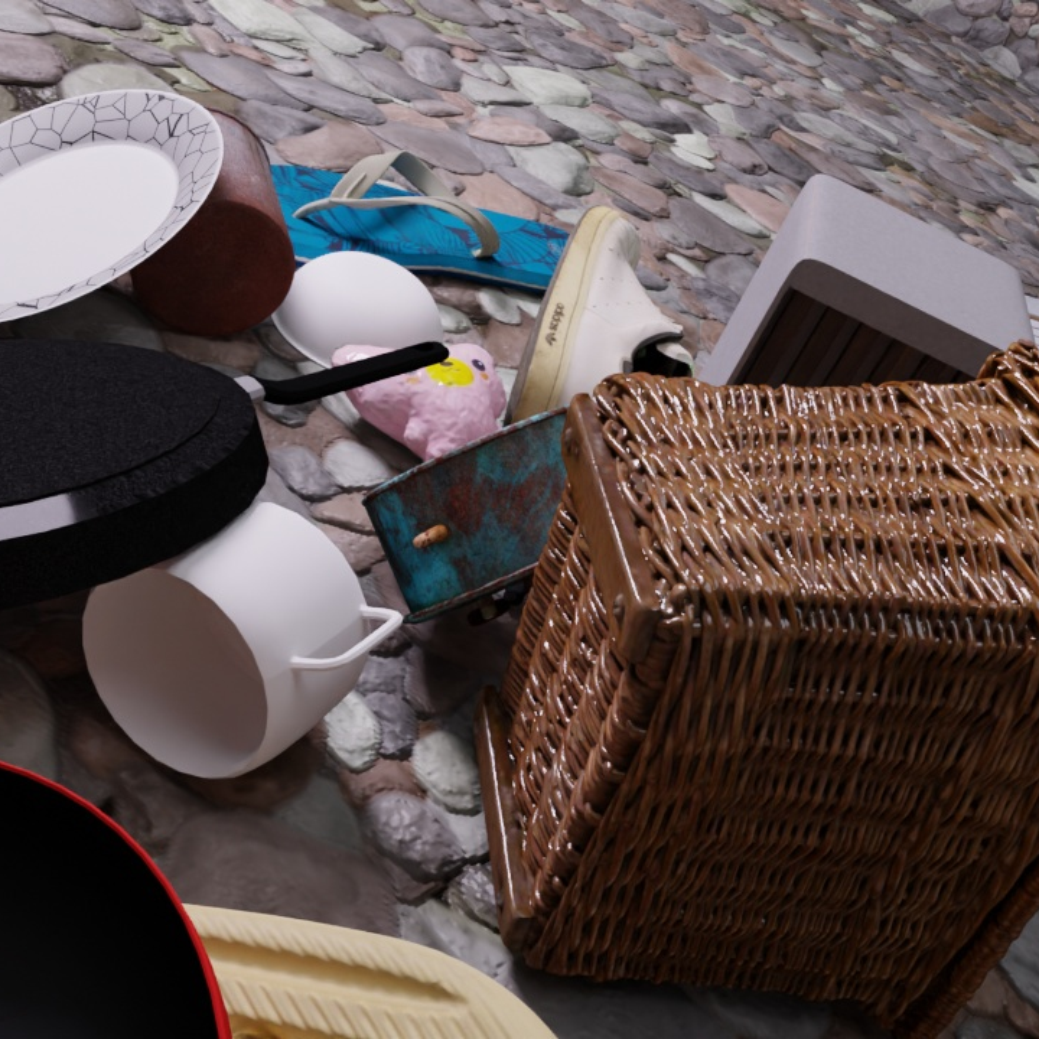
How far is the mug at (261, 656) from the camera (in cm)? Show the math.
Opposite edges: (122, 730), (329, 539)
Real size parallel to the image plane ≈ 10.7 cm
Apparent size = √((329 − 122)² + (730 − 539)²) = 282 px
Focal length ≈ 1320 px
Depth = focal length × real size / apparent size = 1320 × 10.7 / 282 = 50.1 cm
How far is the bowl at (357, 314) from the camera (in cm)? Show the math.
Opposite edges: (271, 320), (426, 286)
Real size parallel to the image plane ≈ 9.6 cm
Apparent size = √((426 − 271)² + (320 − 286)²) = 159 px
Depth = focal length × real size / apparent size = 1320 × 9.6 / 159 = 79.7 cm
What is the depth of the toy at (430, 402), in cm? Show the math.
Opposite edges: (345, 395), (507, 395)
Real size parallel to the image plane ≈ 8.9 cm
Apparent size = 507 − 345 = 162 px
Depth = focal length × real size / apparent size = 1320 × 8.9 / 162 = 72.5 cm
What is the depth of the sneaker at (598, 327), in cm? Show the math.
Opposite edges: (506, 411), (693, 359)
Real size parallel to the image plane ≈ 12.3 cm
Apparent size = √((693 − 506)² + (411 − 359)²) = 194 px
Depth = focal length × real size / apparent size = 1320 × 12.3 / 194 = 83.7 cm
